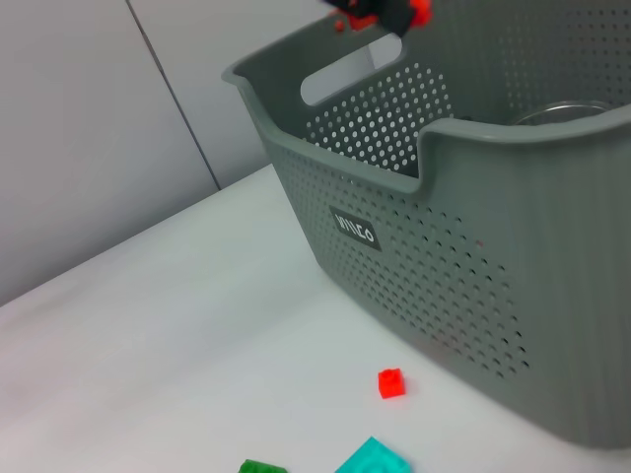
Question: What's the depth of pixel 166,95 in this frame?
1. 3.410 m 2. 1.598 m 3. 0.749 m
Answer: 3.

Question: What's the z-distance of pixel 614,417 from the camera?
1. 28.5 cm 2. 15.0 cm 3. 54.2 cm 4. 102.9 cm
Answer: 1.

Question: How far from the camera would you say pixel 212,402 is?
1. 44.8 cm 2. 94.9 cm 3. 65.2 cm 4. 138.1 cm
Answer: 1.

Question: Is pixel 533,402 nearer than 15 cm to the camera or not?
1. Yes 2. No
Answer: 2.

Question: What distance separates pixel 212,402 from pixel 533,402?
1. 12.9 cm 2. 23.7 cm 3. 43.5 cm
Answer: 2.

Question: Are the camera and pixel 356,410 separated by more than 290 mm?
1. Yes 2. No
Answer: 1.

